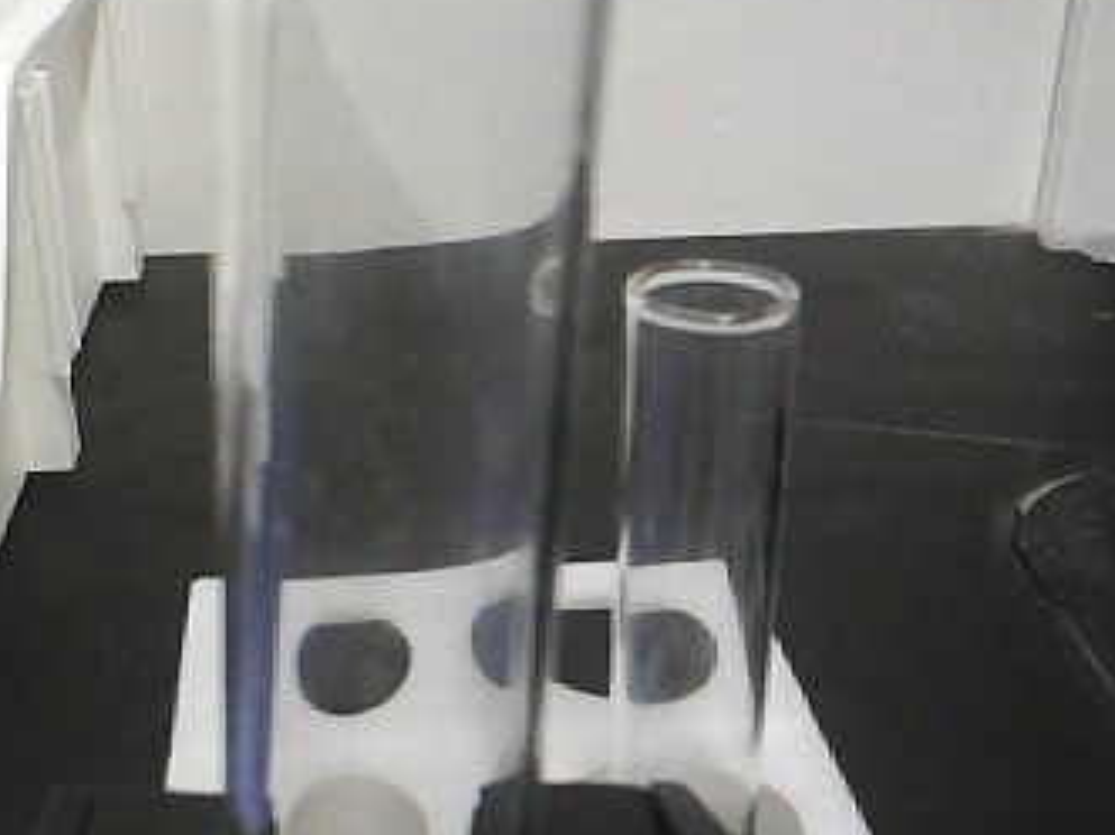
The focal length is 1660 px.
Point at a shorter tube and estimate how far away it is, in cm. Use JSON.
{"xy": [712, 328], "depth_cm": 14.3}
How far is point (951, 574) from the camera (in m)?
0.387
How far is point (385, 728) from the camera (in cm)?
10.1
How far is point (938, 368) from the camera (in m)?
0.484
